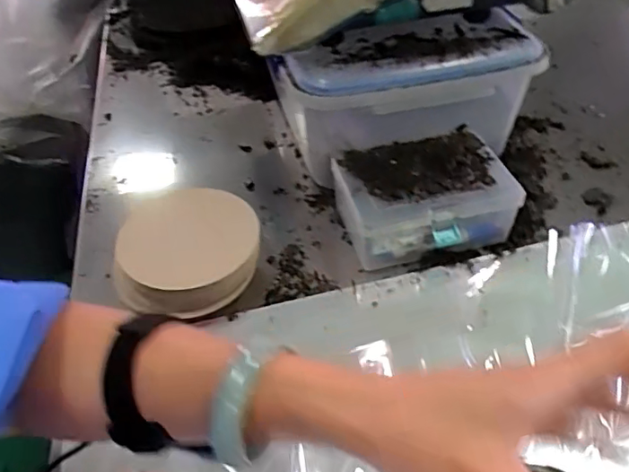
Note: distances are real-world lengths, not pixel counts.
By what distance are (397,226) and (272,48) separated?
22.8cm

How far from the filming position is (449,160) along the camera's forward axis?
60.3 cm

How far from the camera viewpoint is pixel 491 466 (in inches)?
8.15

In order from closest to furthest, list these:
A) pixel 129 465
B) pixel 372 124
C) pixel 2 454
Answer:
pixel 129 465, pixel 2 454, pixel 372 124

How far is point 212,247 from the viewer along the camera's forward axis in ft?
1.799

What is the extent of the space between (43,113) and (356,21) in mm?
872

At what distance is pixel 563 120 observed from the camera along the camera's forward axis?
2.581ft

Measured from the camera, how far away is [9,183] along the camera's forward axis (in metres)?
1.252

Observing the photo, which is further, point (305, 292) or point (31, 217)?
point (31, 217)

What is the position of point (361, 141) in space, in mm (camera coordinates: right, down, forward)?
(56, -113, 650)

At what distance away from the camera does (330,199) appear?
678 mm

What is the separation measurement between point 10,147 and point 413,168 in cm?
101.8

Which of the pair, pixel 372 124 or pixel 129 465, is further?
pixel 372 124

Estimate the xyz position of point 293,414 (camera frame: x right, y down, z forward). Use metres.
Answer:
(-0.010, 0.084, 0.257)

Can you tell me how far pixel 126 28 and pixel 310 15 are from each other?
604 millimetres

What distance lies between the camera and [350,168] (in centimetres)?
59.7

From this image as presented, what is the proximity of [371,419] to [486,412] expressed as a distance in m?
0.047

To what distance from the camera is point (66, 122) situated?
1195mm

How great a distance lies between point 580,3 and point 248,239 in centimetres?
100.8

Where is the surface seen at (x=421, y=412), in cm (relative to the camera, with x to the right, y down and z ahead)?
(4.4, 7.3, 22.5)

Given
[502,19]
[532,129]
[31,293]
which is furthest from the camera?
[532,129]

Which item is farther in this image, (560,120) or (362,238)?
(560,120)

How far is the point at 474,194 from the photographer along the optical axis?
0.567 m
